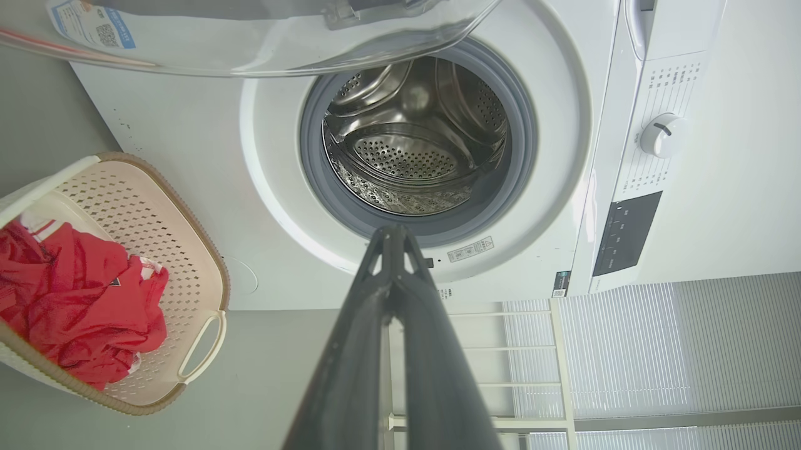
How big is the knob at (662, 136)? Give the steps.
Real size ≈ 5.9 cm
Opposite edges: (655, 156), (672, 113)
Size in the image = √((672 - 655)² + (156 - 113)²) = 46 px
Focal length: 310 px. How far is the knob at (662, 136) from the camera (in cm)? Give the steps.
Distance = focal length × real size / size in the image = 310 × 5.9 / 46 = 39.8 cm
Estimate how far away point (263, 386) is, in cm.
82.3
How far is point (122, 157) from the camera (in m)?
0.360
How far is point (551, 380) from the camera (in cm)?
150.1
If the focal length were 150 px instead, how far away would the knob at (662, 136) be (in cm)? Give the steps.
Distance = focal length × real size / size in the image = 150 × 5.9 / 46 = 19.2 cm
